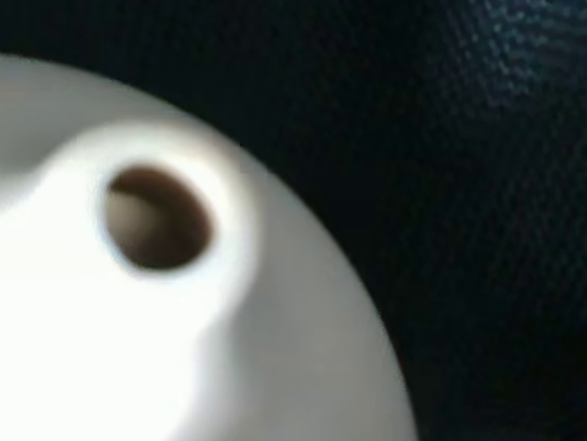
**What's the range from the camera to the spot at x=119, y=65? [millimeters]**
Roughly 117 millimetres from the viewpoint.

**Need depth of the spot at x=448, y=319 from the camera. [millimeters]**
About 128 millimetres.

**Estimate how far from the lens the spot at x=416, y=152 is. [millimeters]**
Maybe 119 millimetres.

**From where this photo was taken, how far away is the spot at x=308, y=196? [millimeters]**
Depth: 122 millimetres.

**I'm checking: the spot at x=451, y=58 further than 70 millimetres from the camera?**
Yep.

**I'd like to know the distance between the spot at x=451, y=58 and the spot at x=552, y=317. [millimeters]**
35 millimetres or so.

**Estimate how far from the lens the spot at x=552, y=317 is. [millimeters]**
That's 127 millimetres.

